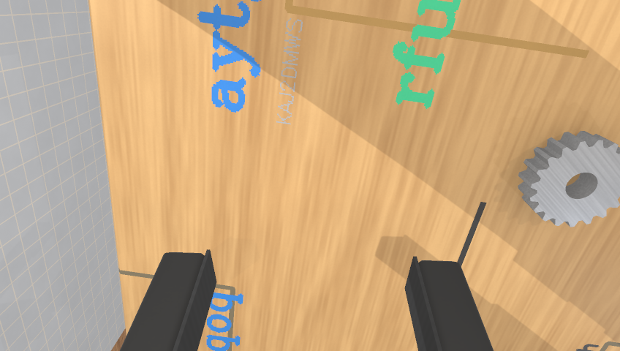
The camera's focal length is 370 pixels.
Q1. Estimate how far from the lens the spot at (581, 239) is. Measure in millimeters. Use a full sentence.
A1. Measured from the camera, the spot at (581, 239) is 209 millimetres away.

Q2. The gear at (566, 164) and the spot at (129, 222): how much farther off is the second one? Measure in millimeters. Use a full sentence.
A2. The front-to-back separation from the gear at (566, 164) back to the spot at (129, 222) is 46 millimetres.

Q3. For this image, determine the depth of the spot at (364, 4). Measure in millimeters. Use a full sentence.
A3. The spot at (364, 4) lies at roughly 164 millimetres from the camera.

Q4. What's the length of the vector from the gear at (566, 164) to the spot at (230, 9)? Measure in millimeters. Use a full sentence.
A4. The direct distance between the gear at (566, 164) and the spot at (230, 9) works out to 174 millimetres.

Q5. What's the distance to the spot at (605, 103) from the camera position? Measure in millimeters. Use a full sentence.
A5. The distance from the camera to the spot at (605, 103) is 176 millimetres.

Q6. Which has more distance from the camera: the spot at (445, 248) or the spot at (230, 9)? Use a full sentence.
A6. Checking the spot at (230, 9) against the spot at (445, 248), the farther from the camera turns out to be the spot at (445, 248).

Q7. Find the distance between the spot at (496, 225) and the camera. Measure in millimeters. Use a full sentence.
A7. Measured from the camera, the spot at (496, 225) is 208 millimetres away.

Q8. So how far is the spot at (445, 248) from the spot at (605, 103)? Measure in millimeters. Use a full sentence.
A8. The segment joining the spot at (445, 248) and the spot at (605, 103) has a length of 107 millimetres.

